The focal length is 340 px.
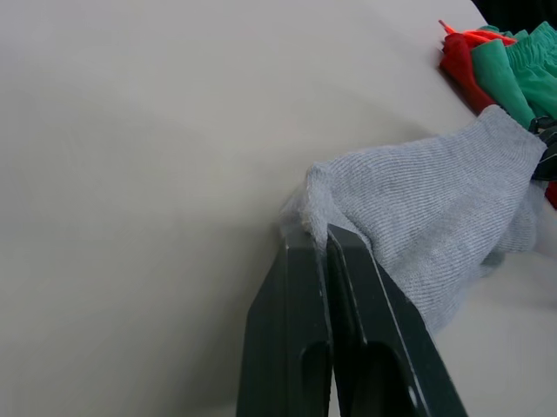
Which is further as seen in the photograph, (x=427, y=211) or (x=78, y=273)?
(x=427, y=211)

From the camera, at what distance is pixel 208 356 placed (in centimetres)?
9.5

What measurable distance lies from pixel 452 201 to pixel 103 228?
12.9 cm

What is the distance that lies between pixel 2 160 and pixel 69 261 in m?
0.034

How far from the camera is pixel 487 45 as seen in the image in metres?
0.314

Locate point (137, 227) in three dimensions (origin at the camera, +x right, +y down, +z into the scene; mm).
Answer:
(-42, 6, 101)

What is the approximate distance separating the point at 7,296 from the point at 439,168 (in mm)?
152

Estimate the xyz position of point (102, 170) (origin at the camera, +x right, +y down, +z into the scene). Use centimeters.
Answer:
(-5.4, -1.2, 10.4)

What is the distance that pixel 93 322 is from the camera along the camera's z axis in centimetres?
8.5

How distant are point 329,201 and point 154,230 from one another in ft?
0.179

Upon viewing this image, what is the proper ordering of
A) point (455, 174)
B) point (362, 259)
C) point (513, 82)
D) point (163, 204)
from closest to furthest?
point (362, 259), point (163, 204), point (455, 174), point (513, 82)

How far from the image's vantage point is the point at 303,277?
0.065 metres

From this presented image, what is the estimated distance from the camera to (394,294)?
0.065 metres

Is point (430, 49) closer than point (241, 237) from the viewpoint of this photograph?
No

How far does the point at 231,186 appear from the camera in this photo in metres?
0.124

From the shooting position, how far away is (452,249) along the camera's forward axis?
0.117 metres

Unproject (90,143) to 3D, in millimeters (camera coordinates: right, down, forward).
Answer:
(-59, -20, 106)

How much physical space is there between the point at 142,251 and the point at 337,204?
2.42 inches

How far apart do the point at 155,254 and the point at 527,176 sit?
0.188 meters

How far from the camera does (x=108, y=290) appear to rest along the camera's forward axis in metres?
0.090

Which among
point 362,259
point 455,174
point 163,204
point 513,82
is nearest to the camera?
point 362,259

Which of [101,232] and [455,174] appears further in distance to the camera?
[455,174]

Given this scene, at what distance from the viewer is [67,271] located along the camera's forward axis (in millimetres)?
87
